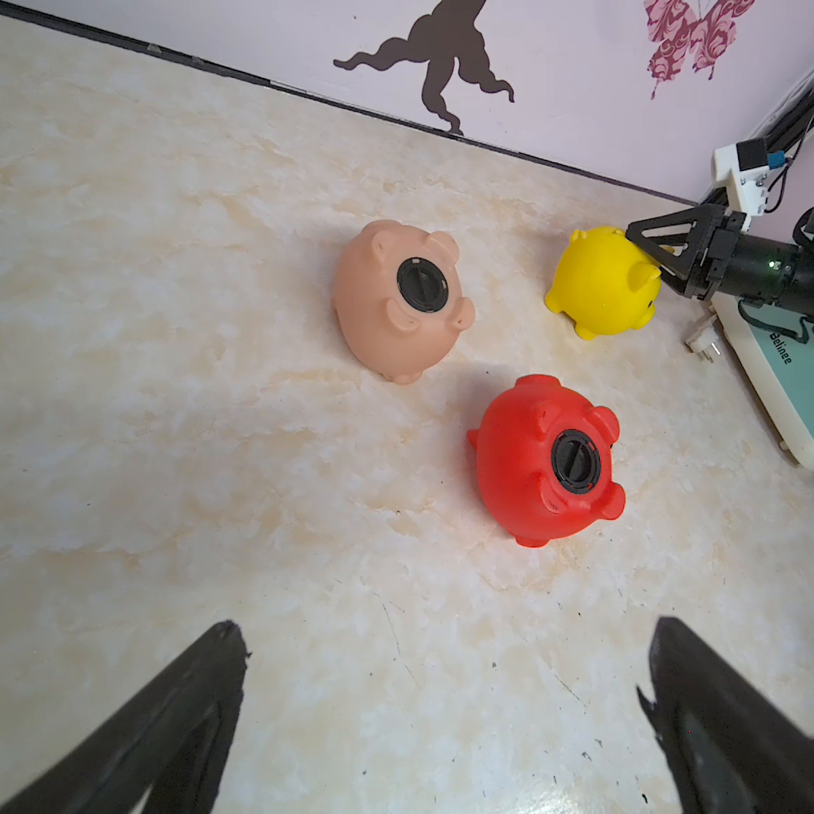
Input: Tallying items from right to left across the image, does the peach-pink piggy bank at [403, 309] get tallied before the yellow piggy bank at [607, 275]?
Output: No
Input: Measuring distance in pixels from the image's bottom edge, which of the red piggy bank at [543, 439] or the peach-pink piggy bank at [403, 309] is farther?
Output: The peach-pink piggy bank
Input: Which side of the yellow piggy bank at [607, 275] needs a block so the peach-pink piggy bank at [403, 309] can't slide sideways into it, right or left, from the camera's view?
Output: Left
